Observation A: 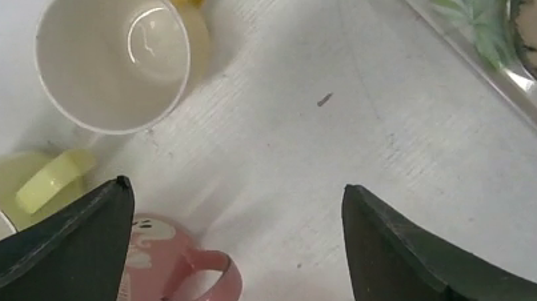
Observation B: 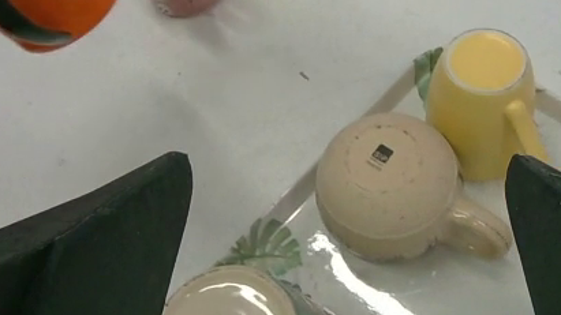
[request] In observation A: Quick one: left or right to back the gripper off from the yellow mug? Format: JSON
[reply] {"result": "right"}
